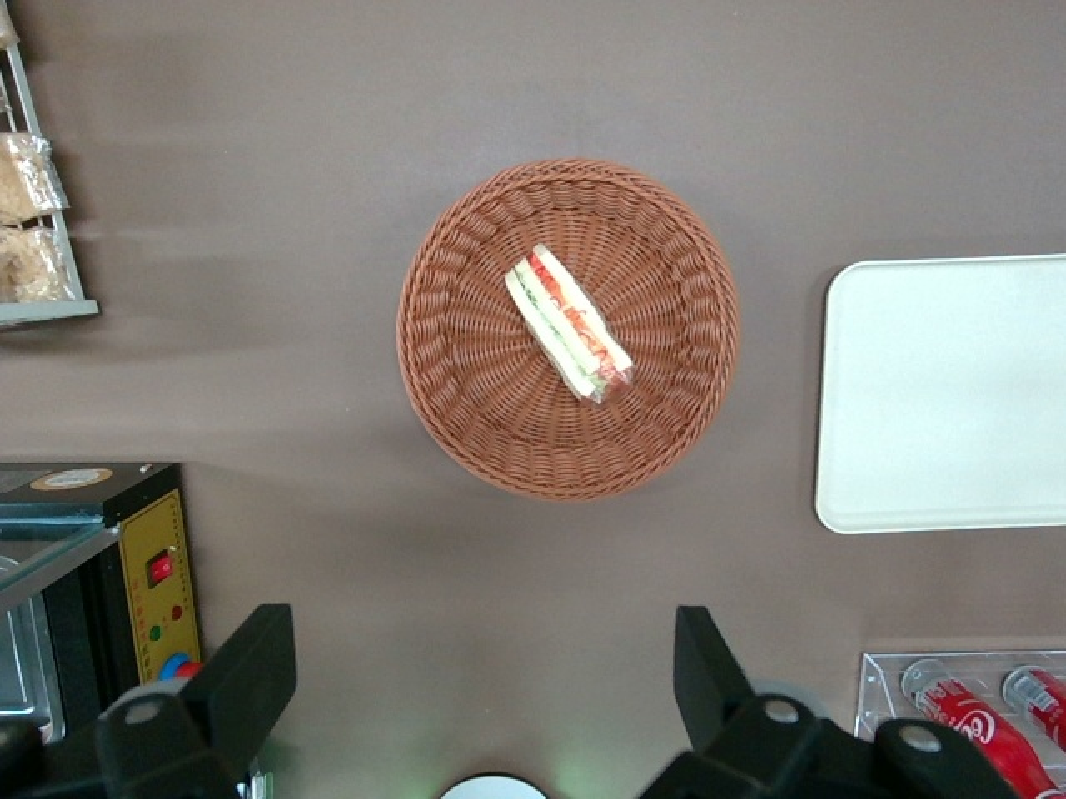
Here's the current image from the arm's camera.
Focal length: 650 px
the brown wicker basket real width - 28.9 centimeters
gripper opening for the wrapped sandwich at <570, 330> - 5.2 centimeters
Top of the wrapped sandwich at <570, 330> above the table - 13.2 centimeters
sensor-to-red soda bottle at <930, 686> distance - 66.6 centimeters
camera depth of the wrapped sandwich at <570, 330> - 50.6 centimeters
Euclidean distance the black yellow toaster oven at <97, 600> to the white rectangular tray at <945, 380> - 77.7 centimeters
